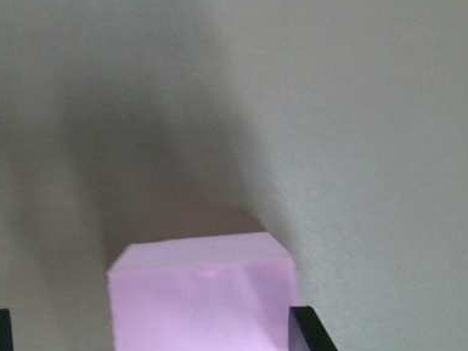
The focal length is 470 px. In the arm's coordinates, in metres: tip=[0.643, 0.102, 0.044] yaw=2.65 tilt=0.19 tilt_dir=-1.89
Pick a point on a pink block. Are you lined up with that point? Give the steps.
Pink block: pixel (204, 332)
Spot straight below the gripper: (151, 316)
Error right in the image ≈ 0.018 m
Error up in the image ≈ -0.003 m
Image right, in the arm's axes = (cos(yaw), sin(yaw)) = (cos(2.65), sin(2.65)) = (-0.882, 0.472)
Image up, in the arm's axes = (-sin(yaw), cos(yaw)) = (-0.472, -0.882)
Move = error right × image right + error up × image up = 0.018 × (-0.882, 0.472) + (-0.003) × (-0.472, -0.882) = (-0.014, 0.011) m
Target = tip + move = (0.643, 0.102) + (-0.014, 0.011) = (0.629, 0.113) m
Distance to move = √((-0.014)² + 0.011²) = 0.018 m
Lined up (within 0.02 m)? 0.018 < 0.02, so yes
